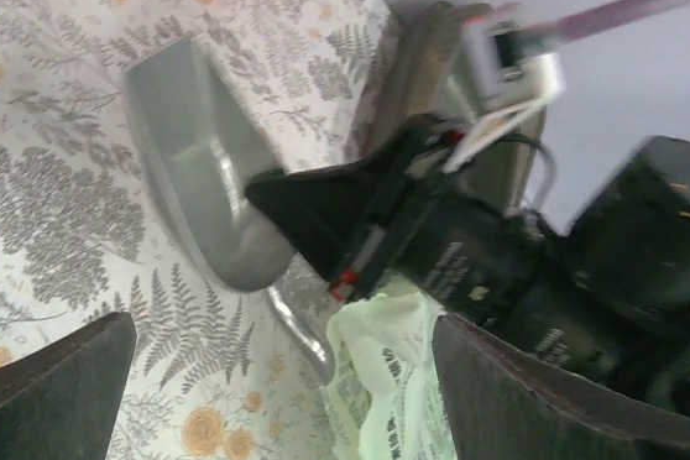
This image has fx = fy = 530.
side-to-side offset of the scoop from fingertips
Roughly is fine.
Left by 5 cm
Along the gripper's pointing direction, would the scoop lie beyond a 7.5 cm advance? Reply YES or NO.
YES
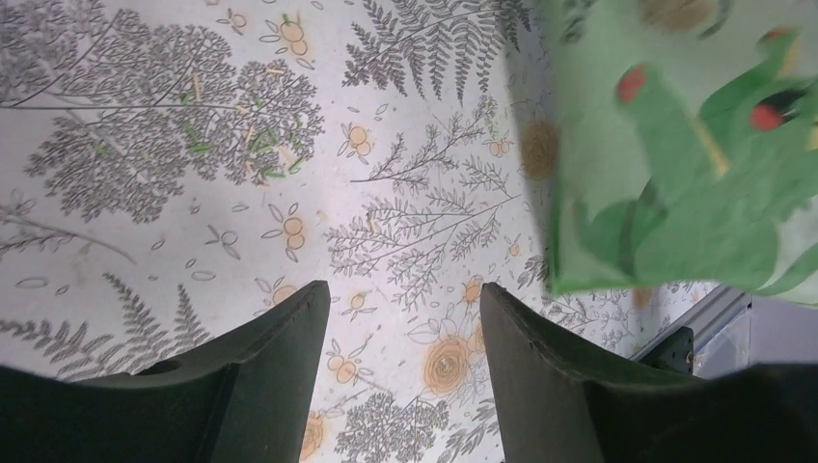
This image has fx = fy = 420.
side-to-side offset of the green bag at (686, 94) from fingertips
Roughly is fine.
Right by 16 cm
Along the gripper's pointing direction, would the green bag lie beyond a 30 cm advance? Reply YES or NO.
NO
